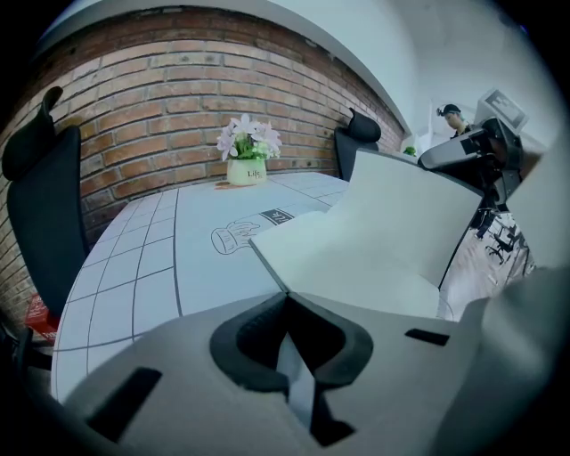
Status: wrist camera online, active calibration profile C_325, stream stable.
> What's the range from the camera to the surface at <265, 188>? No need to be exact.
approximately 15 inches
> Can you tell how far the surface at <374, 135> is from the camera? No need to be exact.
approximately 27 inches
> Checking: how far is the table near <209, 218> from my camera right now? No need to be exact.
approximately 9 inches
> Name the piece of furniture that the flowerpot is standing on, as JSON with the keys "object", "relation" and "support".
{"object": "flowerpot", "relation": "on", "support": "table"}
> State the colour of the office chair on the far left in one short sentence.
The office chair on the far left is black.
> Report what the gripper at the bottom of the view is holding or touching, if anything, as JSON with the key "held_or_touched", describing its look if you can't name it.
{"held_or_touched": "a large, pale, curved sheet"}
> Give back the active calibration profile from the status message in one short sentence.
The active calibration profile is C_325.
